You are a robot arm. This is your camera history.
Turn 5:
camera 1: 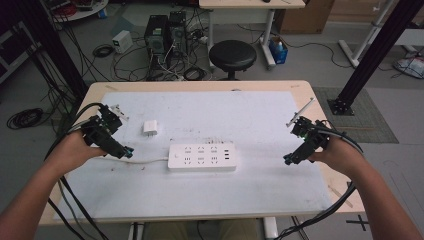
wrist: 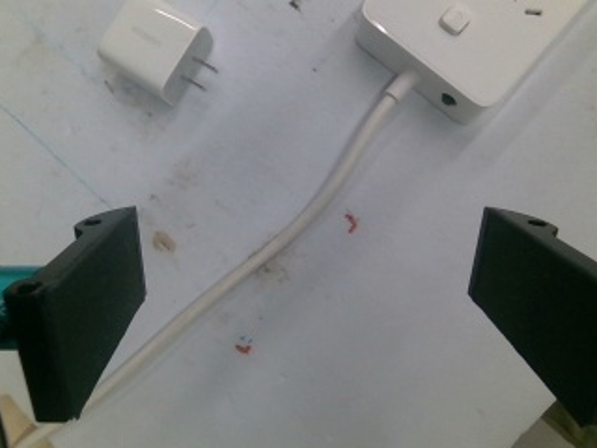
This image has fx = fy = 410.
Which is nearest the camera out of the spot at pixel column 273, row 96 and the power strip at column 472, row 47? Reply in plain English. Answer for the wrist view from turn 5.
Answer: Going with the power strip at column 472, row 47.
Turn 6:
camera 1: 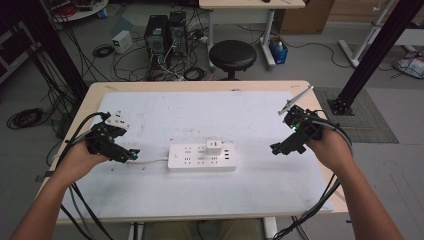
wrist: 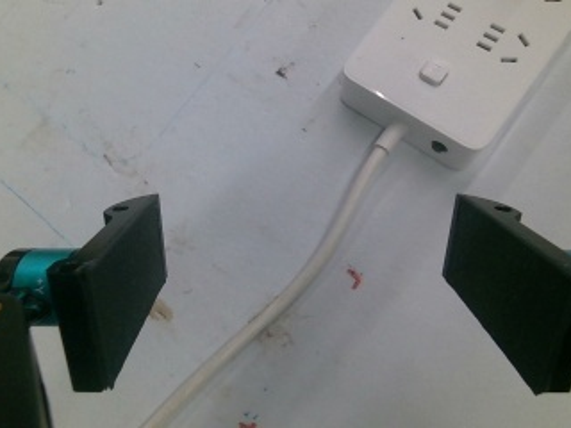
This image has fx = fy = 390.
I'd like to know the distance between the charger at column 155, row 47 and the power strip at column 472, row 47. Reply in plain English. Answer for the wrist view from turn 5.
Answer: I'd say 16.7cm.
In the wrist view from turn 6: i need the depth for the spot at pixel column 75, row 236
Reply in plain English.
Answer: Roughly 23.8cm from the viewpoint.
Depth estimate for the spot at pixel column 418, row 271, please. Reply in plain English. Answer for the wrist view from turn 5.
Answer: That's 23.2cm.
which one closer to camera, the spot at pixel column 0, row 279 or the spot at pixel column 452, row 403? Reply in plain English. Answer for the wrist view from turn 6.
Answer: The spot at pixel column 0, row 279 is in front.
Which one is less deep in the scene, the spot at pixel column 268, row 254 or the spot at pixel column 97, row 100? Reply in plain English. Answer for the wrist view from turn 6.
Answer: The spot at pixel column 268, row 254 is nearer the lens.
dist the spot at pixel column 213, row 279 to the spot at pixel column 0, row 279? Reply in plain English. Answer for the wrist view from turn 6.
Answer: They're about 14.8cm apart.
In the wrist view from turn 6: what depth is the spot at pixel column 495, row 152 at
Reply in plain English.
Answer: 22.0cm.
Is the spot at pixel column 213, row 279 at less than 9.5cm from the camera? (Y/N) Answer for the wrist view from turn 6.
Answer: N
